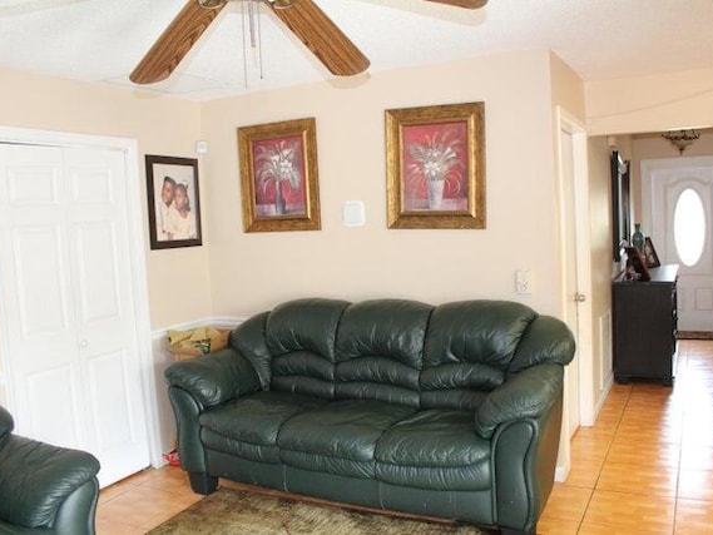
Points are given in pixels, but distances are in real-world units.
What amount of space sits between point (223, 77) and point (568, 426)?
2.88 metres

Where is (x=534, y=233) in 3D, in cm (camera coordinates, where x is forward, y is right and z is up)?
(361, 98, 19)

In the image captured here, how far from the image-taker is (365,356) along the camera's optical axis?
3795 millimetres

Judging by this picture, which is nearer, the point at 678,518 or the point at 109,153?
the point at 678,518

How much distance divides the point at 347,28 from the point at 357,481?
2.14 meters

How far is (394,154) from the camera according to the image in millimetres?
3959

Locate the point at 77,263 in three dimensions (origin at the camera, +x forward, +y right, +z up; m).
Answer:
(3.80, -1.59, 0.02)

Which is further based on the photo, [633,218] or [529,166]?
[633,218]

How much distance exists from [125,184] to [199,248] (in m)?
0.77

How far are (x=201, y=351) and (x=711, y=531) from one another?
9.56ft

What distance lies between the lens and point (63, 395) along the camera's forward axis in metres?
3.73

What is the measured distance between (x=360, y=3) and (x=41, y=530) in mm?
2384

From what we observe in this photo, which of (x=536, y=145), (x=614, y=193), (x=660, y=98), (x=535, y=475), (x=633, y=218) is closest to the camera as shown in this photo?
(x=535, y=475)

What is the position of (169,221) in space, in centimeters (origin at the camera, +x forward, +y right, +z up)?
(440, -124, 31)

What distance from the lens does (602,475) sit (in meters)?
3.68

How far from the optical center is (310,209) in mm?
4308

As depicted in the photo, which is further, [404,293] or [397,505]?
[404,293]

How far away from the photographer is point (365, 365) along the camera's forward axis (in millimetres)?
3758

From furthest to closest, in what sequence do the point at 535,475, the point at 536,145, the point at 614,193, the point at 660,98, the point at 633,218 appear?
the point at 633,218
the point at 614,193
the point at 660,98
the point at 536,145
the point at 535,475

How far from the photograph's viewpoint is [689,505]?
325 cm

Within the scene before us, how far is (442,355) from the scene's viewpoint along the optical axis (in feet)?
11.6

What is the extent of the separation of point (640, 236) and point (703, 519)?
13.5 ft

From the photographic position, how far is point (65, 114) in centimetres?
373
